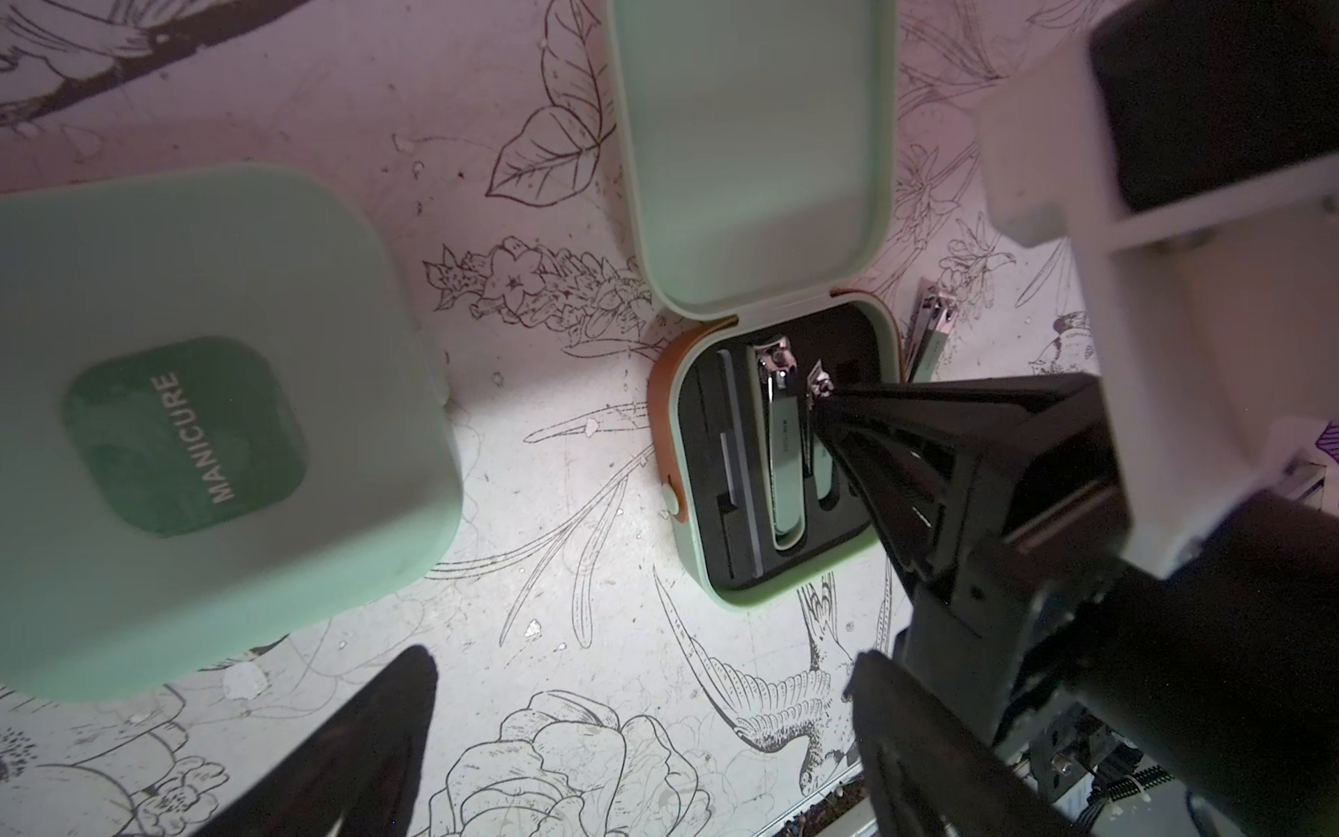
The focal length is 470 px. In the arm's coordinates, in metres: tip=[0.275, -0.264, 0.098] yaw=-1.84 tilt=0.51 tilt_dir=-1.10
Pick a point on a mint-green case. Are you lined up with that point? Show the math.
Mint-green case: pixel (230, 480)
Spot straight below the gripper: (558, 525)
Error right in the picture ≈ -0.085 m
Error up in the picture ≈ 0.033 m
Picture right, in the arm's axes = (cos(yaw), sin(yaw)) = (cos(-1.84), sin(-1.84)) = (-0.266, -0.964)
Picture up, in the arm's axes = (-sin(yaw), cos(yaw)) = (0.964, -0.266)
Move = error right × picture right + error up × picture up = -0.085 × (-0.266, -0.964) + 0.033 × (0.964, -0.266) = (0.054, 0.073) m
Goal = tip + move = (0.275, -0.264) + (0.054, 0.073) = (0.329, -0.191) m
Length of the move = √(0.054² + 0.073²) = 0.091 m
Lined up (within 0.02 m)? 0.091 ≥ 0.02, so no
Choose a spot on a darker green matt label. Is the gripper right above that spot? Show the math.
Darker green matt label: pixel (183, 431)
Spot straight below the gripper: (558, 525)
Error right in the picture ≈ -0.092 m
Error up in the picture ≈ 0.045 m
Picture right, in the arm's axes = (cos(yaw), sin(yaw)) = (cos(-1.84), sin(-1.84)) = (-0.266, -0.964)
Picture up, in the arm's axes = (-sin(yaw), cos(yaw)) = (0.964, -0.266)
Move = error right × picture right + error up × picture up = -0.092 × (-0.266, -0.964) + 0.045 × (0.964, -0.266) = (0.068, 0.077) m
Goal = tip + move = (0.275, -0.264) + (0.068, 0.077) = (0.343, -0.187) m
Length of the move = √(0.068² + 0.077²) = 0.103 m
Lined up (within 0.02 m)? 0.103 ≥ 0.02, so no
